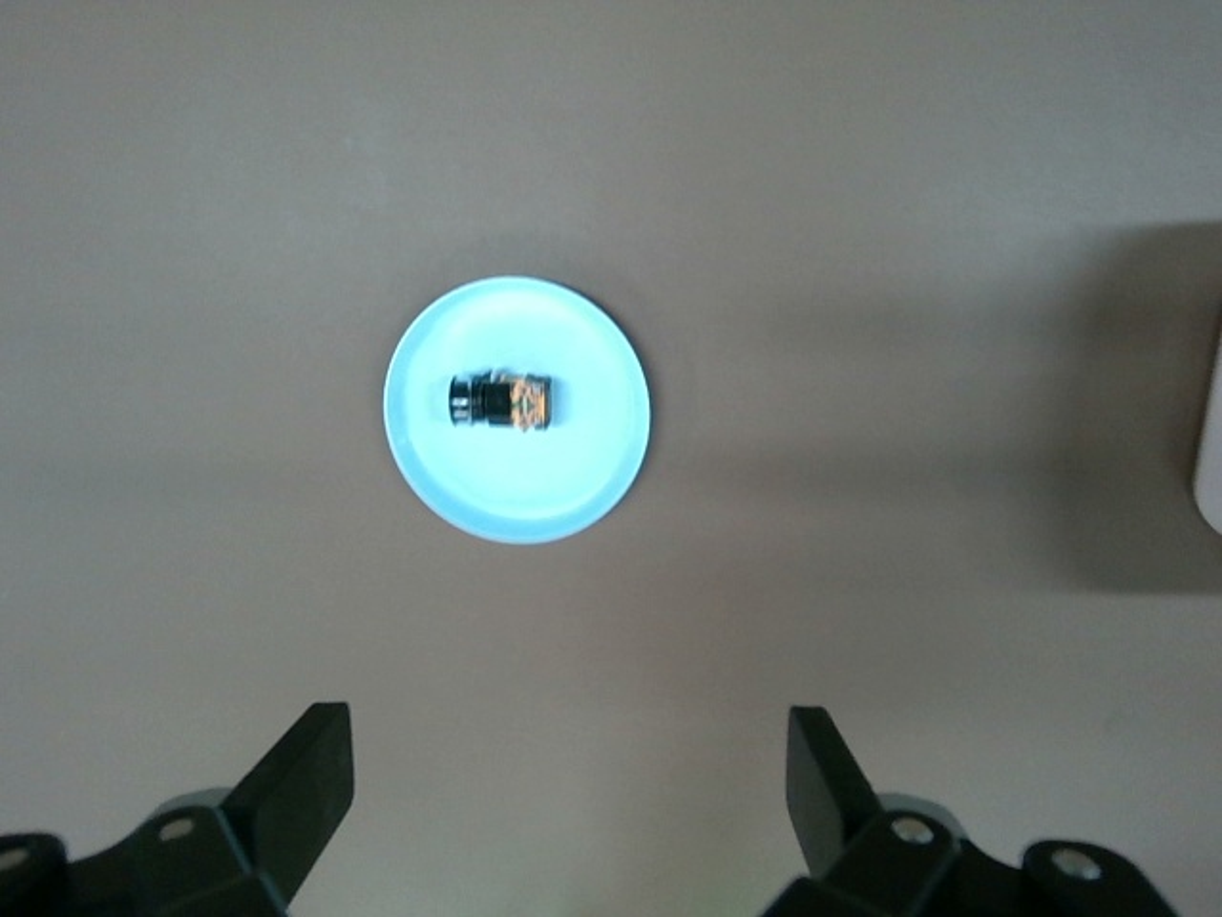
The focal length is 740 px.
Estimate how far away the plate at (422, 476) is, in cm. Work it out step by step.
True size ≈ 18.6 cm
Edge pixels: (382, 410), (650, 410)
Apparent size = 650 − 382 = 268 px
Depth = focal length × true size / apparent size = 740 × 18.6 / 268 = 51.4 cm
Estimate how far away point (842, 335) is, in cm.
50.0
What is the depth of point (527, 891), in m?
0.646
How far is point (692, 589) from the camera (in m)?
0.558
